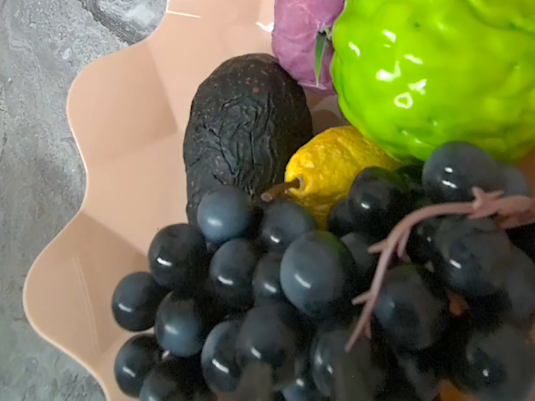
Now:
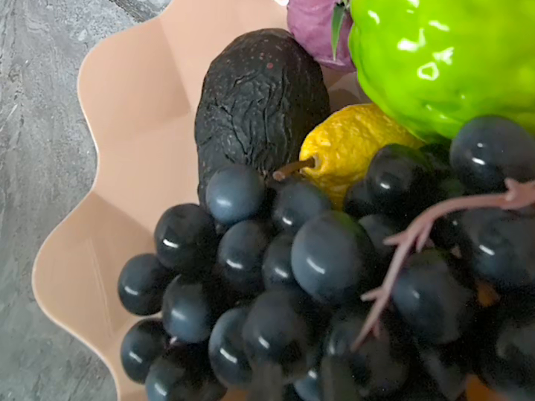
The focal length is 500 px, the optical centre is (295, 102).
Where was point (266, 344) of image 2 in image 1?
[257, 353]
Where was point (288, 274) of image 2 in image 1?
[277, 289]
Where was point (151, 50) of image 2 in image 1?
[139, 72]
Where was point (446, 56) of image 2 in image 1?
[420, 86]
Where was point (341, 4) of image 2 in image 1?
[323, 33]
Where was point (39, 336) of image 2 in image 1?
[23, 355]
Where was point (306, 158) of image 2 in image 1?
[291, 179]
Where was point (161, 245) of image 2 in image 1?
[154, 264]
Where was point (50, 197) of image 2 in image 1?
[34, 215]
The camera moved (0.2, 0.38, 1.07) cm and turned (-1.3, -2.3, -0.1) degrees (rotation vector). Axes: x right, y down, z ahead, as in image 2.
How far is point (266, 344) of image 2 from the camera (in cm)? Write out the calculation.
In image 1: (257, 353)
Lens distortion: small, but non-square pixels can throw off triangulation
Depth by eye ≈ 10.6 cm
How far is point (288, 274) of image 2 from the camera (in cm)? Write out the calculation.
In image 1: (277, 289)
Lens distortion: small, but non-square pixels can throw off triangulation
Depth by eye ≈ 11.8 cm
